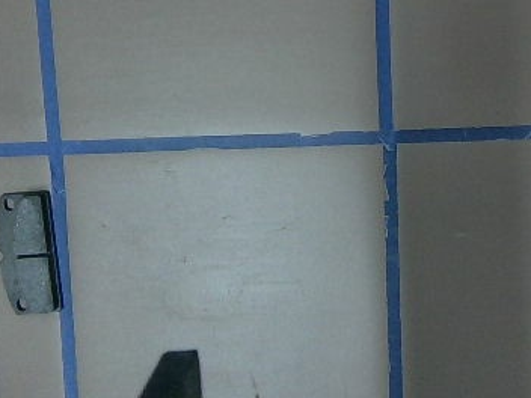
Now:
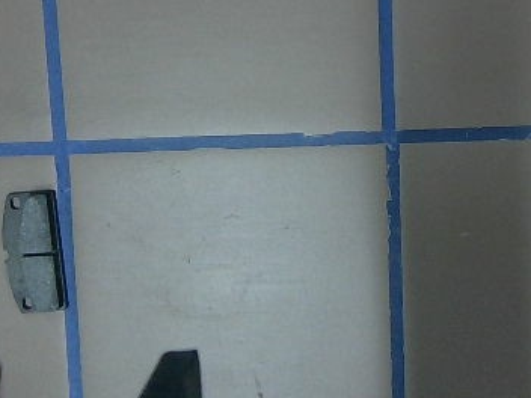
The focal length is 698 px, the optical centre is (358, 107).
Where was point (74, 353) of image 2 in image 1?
[70, 355]
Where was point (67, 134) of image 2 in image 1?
[61, 135]
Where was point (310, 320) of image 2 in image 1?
[307, 321]
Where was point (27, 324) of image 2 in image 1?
[22, 326]
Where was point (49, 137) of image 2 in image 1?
[43, 138]
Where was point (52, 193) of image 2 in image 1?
[46, 194]
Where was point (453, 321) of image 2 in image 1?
[451, 322]
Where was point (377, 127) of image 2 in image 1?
[375, 127]
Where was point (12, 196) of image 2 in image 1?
[6, 197]
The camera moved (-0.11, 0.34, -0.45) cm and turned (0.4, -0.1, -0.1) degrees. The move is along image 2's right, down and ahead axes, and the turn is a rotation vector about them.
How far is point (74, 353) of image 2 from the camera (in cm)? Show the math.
Same point in image 1: (70, 355)
Lens distortion: small
Corrected for the turn = (70, 355) rotated by (-0.4, 0.1, 0.1) degrees = (70, 360)
Disparity in y = 360 - 353 = 7 px, too small to triangulate
Depth by eye ≈ 52.3 cm
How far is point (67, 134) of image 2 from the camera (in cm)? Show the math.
Same point in image 1: (61, 135)
Lens distortion: small
Corrected for the turn = (61, 135) rotated by (-0.4, 0.1, 0.1) degrees = (62, 139)
Disparity in x = 62 - 67 = -5 px, too small to triangulate
Depth by eye ≈ 50.8 cm
